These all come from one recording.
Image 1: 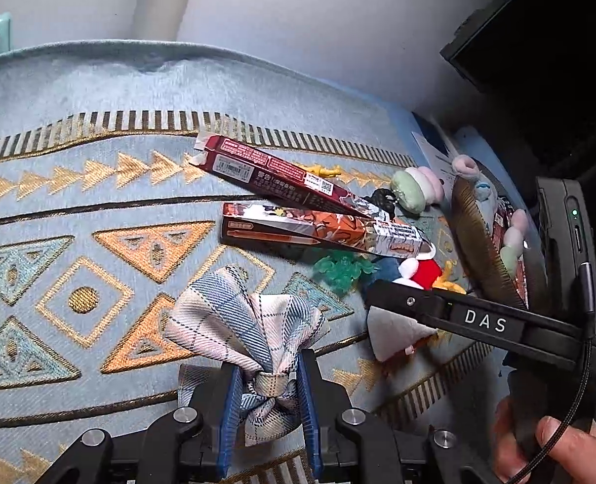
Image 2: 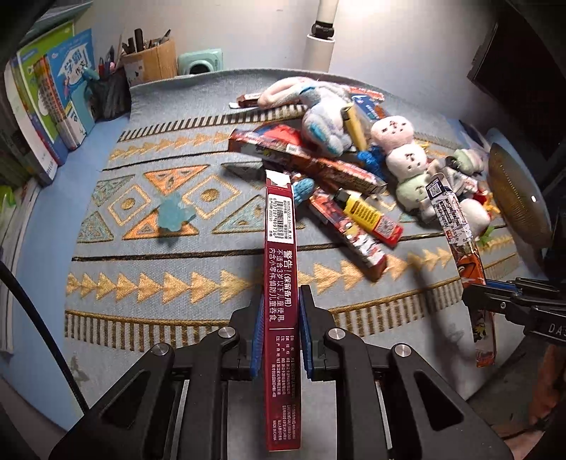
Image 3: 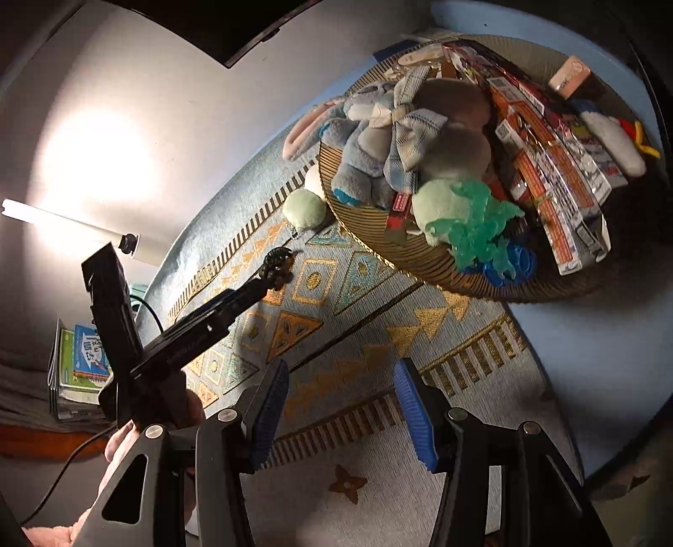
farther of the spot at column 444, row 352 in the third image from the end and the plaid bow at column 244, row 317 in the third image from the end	the spot at column 444, row 352 in the third image from the end
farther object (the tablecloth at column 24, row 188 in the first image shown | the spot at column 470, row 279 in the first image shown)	the spot at column 470, row 279 in the first image shown
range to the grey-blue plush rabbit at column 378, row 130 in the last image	7.0 inches
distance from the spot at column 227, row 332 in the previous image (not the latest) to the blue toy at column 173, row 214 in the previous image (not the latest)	6.5 inches
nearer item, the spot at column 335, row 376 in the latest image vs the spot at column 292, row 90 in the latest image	the spot at column 335, row 376 in the latest image
